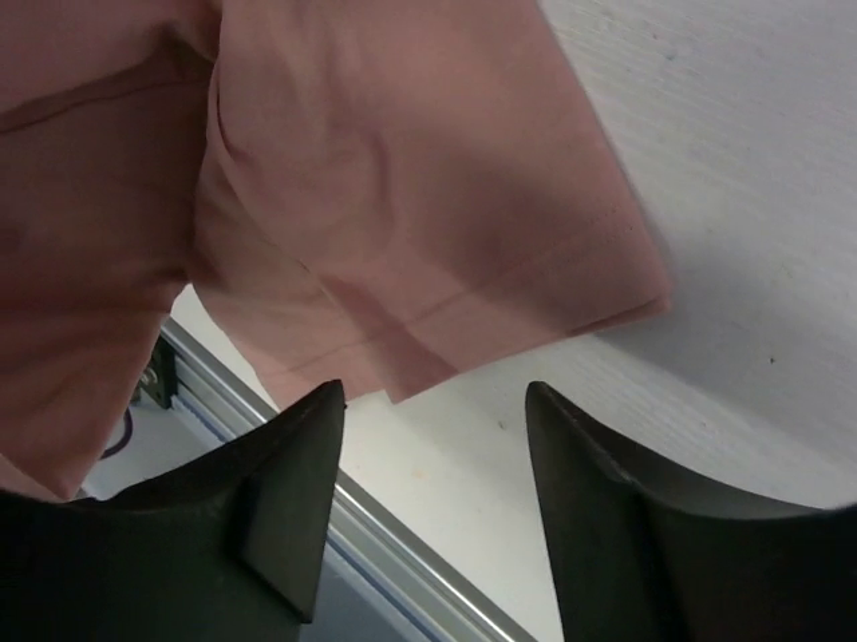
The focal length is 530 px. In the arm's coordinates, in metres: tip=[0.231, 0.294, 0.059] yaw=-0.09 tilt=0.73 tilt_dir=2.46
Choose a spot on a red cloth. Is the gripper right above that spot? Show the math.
Red cloth: pixel (382, 186)
Going straight down, the gripper lands at: (515, 329)
Gap right in the image ≈ -0.050 m
Gap up in the image ≈ 0.045 m
Image right, in the arm's axes = (cos(yaw), sin(yaw)) = (cos(-0.09), sin(-0.09)) = (0.996, -0.090)
Image up, in the arm's axes = (-sin(yaw), cos(yaw)) = (0.090, 0.996)
Move = gap right × image right + gap up × image up = -0.050 × (0.996, -0.090) + 0.045 × (0.090, 0.996) = (-0.046, 0.049) m
Target = tip + move = (0.231, 0.294) + (-0.046, 0.049) = (0.185, 0.343) m
Distance to move = √((-0.046)² + 0.049²) = 0.067 m
Lined up (within 0.02 m)? 0.067 ≥ 0.02, so no
